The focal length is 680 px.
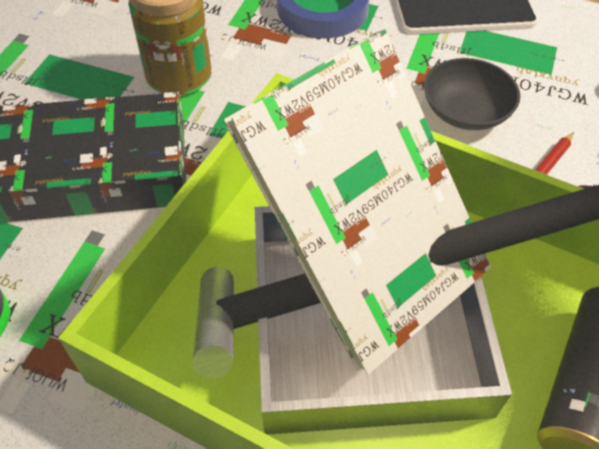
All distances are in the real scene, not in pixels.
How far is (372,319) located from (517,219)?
128 mm

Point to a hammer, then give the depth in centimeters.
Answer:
[442,252], 48.9 centimeters

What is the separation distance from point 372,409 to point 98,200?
0.30 metres

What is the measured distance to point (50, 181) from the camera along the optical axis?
583mm

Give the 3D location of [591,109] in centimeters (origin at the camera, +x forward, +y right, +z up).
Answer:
(70.0, 30.3, 11.9)

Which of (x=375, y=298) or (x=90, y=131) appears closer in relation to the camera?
(x=375, y=298)

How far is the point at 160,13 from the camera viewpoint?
0.62m

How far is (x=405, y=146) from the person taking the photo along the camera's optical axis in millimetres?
477

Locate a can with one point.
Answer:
(597,371)

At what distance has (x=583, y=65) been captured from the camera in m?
0.74

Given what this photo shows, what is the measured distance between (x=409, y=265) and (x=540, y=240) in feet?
0.59

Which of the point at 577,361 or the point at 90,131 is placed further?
the point at 90,131

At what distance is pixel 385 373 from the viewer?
522 mm

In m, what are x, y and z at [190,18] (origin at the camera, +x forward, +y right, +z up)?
(0.635, -0.101, 0.191)

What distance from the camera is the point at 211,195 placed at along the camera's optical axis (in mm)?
578

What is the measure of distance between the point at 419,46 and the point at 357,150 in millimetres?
347

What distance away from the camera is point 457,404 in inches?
18.72

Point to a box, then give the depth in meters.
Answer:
(55, 159), 0.597 meters

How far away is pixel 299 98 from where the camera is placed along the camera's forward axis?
1.426 ft
